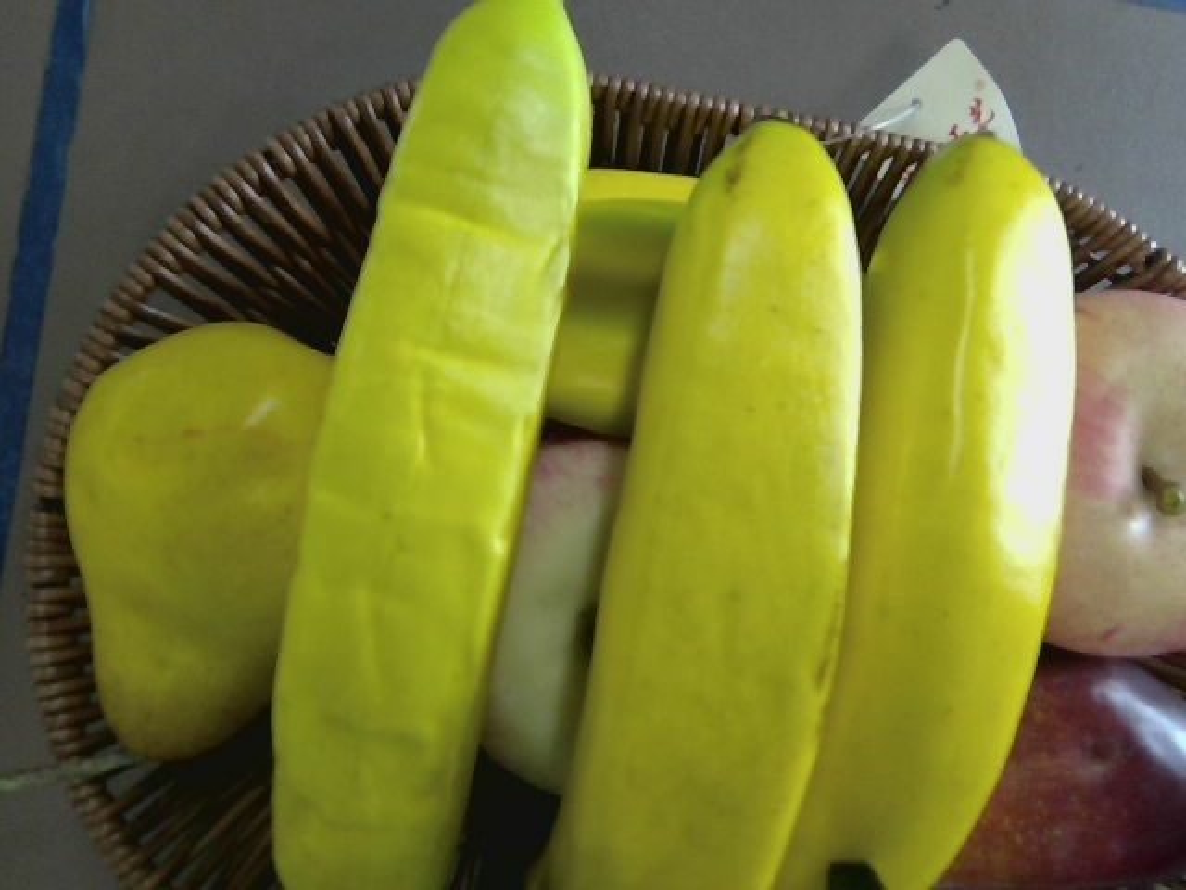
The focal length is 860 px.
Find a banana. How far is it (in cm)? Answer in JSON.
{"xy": [727, 564], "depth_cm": 12.8}
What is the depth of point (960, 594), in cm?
14.1
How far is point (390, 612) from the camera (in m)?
0.129
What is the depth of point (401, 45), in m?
0.239
